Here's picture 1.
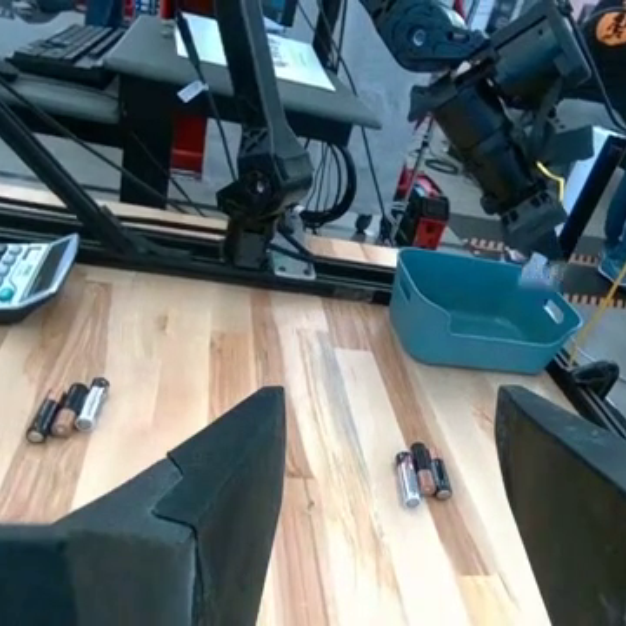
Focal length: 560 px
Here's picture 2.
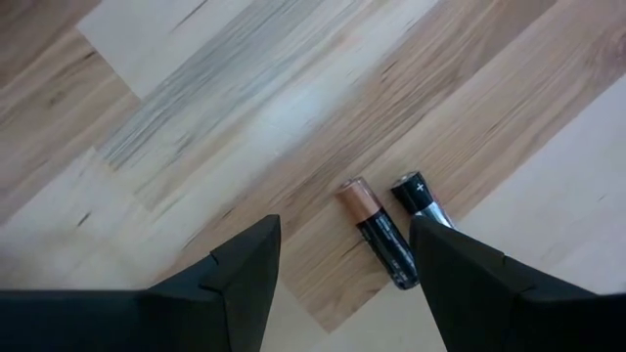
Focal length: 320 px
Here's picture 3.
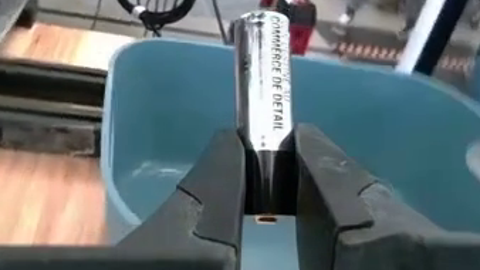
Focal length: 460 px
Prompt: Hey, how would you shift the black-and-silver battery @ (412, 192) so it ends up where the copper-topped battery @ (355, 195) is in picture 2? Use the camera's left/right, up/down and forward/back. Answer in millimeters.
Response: left 23, down 1, forward 2

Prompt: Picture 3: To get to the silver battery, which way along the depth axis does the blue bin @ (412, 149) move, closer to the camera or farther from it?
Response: closer

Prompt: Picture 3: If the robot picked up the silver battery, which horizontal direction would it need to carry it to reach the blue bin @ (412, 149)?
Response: right

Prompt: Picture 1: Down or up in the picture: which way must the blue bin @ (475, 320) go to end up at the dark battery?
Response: down

